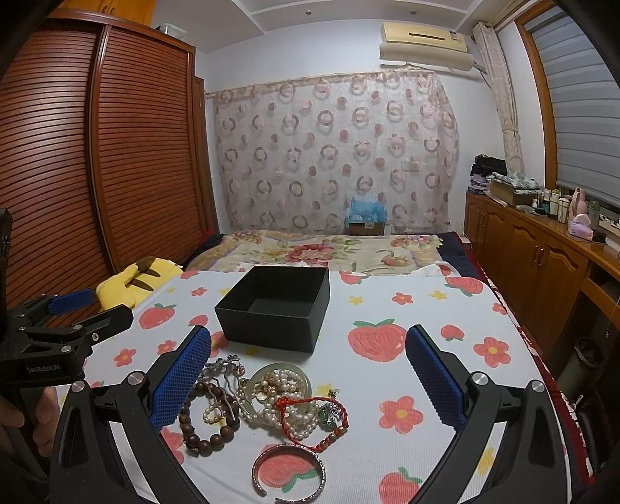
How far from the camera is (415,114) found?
1.659 m

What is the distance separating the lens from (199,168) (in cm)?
127.7

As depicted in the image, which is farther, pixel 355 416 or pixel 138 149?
pixel 138 149

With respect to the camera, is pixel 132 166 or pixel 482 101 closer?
pixel 132 166

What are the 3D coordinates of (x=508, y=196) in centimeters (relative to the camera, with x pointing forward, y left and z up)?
(115.8, -136.8, 44.4)

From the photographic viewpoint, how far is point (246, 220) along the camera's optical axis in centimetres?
238.1

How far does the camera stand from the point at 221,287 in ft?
1.499

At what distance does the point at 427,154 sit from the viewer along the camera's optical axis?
1.767 meters

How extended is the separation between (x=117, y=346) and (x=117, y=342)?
0.63 inches

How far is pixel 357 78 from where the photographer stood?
5.367 ft

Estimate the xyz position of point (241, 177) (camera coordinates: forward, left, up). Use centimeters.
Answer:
(220.1, 66.4, 83.1)

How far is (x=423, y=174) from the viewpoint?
72.97 inches

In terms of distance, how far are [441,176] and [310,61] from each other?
161.1 centimetres

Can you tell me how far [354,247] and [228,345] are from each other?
112.2 cm

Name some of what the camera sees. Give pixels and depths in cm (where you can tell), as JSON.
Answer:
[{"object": "pale green jade bangle", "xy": [277, 392]}, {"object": "open silver cuff bangle", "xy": [288, 470]}, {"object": "red braided cord bracelet", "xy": [314, 417]}, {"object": "white strawberry-and-flower printed bedsheet", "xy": [387, 306], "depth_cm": 35.3}, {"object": "square black cardboard box", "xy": [273, 308], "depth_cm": 37.6}]

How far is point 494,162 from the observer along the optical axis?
56.78 inches

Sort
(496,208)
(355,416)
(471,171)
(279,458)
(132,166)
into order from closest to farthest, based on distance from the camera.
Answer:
(279,458) < (355,416) < (132,166) < (496,208) < (471,171)

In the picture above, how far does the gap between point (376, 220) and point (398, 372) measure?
1891mm
